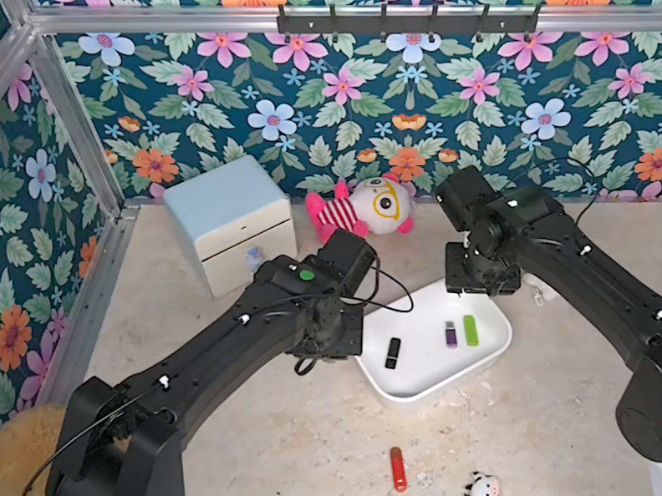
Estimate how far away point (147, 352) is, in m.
1.022
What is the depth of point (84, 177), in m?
1.177
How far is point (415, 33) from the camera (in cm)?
99.3
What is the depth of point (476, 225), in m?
0.685
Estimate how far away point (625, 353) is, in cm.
57.2
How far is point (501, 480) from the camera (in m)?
0.873
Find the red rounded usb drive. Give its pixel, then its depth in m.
(396, 454), 0.901 m
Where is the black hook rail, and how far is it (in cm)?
(288, 24), 94.1 cm
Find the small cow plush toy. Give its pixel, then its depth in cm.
(483, 494), 84.3 cm
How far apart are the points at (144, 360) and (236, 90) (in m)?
0.488
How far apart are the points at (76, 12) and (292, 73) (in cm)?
34.5
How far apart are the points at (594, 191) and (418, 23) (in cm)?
54.4
